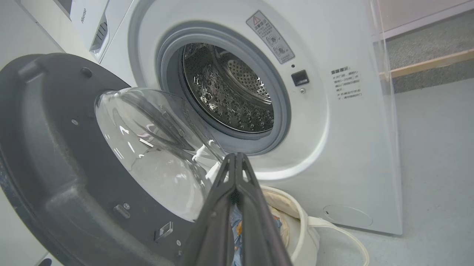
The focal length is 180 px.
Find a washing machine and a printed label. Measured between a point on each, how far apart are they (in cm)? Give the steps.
Washing machine: at (274, 64), depth ≈ 27.9 cm
Printed label: at (259, 23), depth ≈ 24.7 cm
Gap across the image ≈ 5.2 cm
Depth gap = 27.9 − 24.7 = 3.2 cm
Distance = √(gap across the image² + depth gap²) = √(5.2² + 3.2²) = 6.1 cm
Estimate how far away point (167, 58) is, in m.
0.387
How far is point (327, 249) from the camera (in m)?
0.478
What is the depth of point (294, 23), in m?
0.211
